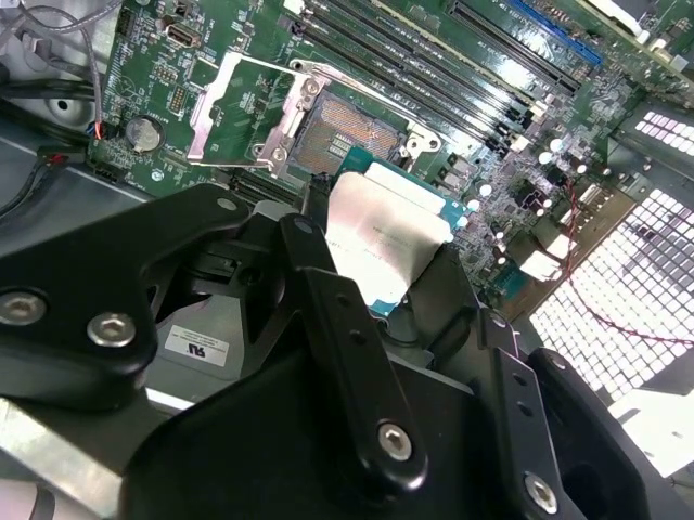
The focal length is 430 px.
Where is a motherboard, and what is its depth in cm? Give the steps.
Position in the image: (495, 100)
Edge pixels: (90, 147), (605, 147)
Size in the image = 605 - 90 = 515 px
Physical size ≈ 32.8 cm
Depth = focal length * physical size / size in the image = 430 * 32.8 / 515 = 27.4 cm
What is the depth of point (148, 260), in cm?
7.8
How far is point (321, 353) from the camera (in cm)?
7.7
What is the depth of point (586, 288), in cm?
26.4
